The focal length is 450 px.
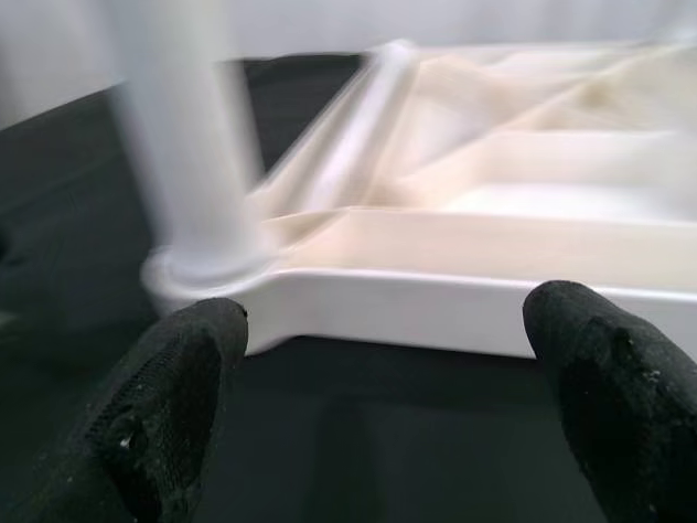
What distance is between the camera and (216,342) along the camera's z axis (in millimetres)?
82

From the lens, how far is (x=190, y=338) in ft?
0.248

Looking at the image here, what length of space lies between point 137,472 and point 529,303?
0.081 metres

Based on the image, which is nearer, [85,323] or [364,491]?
[364,491]

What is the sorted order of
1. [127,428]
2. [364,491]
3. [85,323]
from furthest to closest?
1. [85,323]
2. [364,491]
3. [127,428]

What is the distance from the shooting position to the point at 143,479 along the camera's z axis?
62 millimetres

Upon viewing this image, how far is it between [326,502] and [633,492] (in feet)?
0.310

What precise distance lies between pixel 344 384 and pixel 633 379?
0.386ft

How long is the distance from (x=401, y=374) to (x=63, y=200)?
286mm

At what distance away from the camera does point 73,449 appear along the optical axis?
58mm

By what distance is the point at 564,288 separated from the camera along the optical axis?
0.092 meters

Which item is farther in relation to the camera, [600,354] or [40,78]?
[40,78]

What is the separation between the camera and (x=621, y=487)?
0.069 meters

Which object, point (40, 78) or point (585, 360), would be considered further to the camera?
point (40, 78)

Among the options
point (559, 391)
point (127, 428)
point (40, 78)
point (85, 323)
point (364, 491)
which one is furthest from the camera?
point (40, 78)

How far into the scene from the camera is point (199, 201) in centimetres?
14.6

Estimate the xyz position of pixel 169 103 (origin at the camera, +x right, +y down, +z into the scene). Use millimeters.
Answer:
(-52, -46, 128)

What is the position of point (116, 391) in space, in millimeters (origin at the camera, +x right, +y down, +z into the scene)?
(-33, 19, 64)

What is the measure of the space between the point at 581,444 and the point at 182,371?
70mm

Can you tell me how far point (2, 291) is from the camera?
0.231 metres

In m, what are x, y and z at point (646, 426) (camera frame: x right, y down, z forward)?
(0.042, 0.023, 0.062)

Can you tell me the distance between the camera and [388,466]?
0.145 meters
